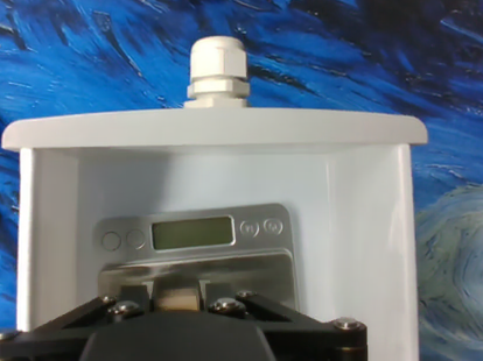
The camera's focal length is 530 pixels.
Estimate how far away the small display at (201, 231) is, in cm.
27.9
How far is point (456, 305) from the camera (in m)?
0.395
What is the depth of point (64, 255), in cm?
25.1
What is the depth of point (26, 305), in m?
0.205
